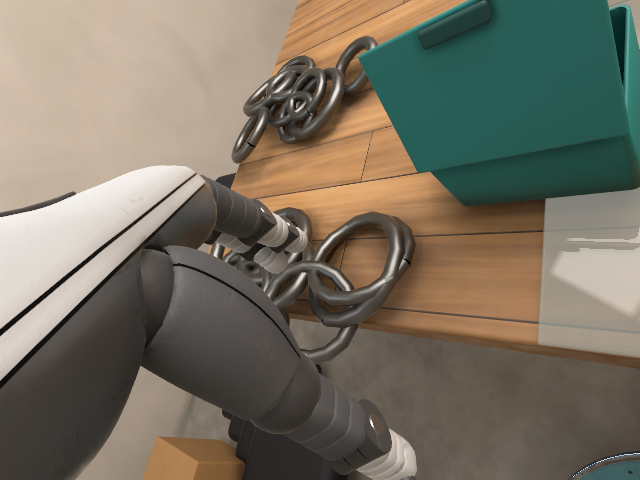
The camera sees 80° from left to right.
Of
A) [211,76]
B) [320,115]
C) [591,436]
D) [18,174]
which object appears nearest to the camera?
[320,115]

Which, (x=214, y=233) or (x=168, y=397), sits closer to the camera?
(x=214, y=233)

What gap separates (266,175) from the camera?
715 mm

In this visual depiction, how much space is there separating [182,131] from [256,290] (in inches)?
76.76

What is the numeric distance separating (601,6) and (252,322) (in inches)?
10.46

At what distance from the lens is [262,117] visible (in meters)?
0.699

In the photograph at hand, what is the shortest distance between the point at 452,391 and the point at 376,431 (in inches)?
45.13

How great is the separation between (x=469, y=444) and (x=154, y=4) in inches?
84.51

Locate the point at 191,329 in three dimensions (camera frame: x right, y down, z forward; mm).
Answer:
(-27, 19, 80)

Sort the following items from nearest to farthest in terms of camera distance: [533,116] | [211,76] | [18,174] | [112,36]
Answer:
[533,116], [18,174], [112,36], [211,76]

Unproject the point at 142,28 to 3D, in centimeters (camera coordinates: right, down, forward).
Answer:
(-79.8, -95.1, 172.0)

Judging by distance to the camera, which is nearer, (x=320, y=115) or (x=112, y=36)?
(x=320, y=115)

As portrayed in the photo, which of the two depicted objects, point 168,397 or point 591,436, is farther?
point 168,397

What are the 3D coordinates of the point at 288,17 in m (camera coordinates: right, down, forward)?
(-0.201, -1.417, 2.435)

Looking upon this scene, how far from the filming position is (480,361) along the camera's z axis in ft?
3.658

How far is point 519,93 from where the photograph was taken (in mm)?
274

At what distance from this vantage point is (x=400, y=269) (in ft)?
1.341

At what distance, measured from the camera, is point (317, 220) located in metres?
0.576

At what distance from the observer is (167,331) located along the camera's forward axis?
78mm

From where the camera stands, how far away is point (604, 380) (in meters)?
0.926

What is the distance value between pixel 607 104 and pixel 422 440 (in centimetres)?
111.2

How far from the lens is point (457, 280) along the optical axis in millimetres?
402

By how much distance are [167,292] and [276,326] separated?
2.8 cm
